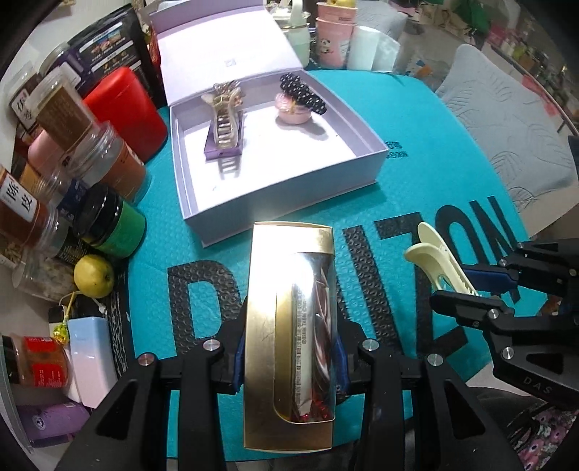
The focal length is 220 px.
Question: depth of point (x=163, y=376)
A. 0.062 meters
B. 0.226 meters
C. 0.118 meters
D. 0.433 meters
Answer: A

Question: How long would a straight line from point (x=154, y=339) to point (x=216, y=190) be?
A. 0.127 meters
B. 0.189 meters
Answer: B

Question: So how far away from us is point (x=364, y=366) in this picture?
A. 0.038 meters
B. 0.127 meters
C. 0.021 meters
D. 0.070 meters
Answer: D

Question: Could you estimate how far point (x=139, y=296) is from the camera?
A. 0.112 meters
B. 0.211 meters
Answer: B

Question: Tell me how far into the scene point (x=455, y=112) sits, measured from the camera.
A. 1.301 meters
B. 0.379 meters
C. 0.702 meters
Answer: B

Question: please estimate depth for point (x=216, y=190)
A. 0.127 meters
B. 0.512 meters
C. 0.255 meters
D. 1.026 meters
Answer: C

